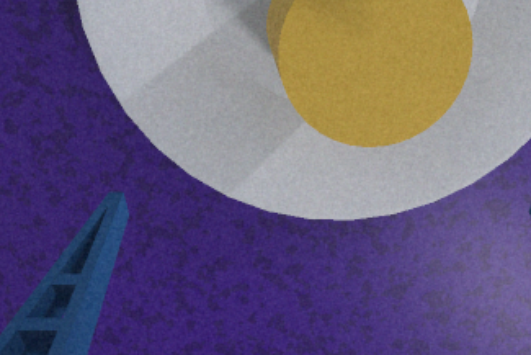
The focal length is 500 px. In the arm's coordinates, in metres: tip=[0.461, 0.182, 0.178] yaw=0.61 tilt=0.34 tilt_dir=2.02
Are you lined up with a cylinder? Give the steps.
Cylinder: at (370, 46)
Going straight down, the gripper lands at: (285, 83)
Offset right in the picture ≈ 0.016 m
Offset up in the picture ≈ 0.025 m
Picture right, in the arm's axes = (cos(yaw), sin(yaw)) = (cos(0.61), sin(0.61)) = (0.820, 0.573)
Picture up, in the arm's axes = (-sin(yaw), cos(yaw)) = (-0.573, 0.820)
Move = offset right * picture right + offset up * picture up = 0.016 * (0.820, 0.573) + 0.025 * (-0.573, 0.820) = (-0.001, 0.030) m
New position = tip + move = (0.461, 0.182) + (-0.001, 0.030) = (0.460, 0.212) m
Distance to move = sqrt((-0.001)^2 + 0.030^2) = 0.030 m
Lined up (within 0.02 m)? 0.030 >= 0.02, so no
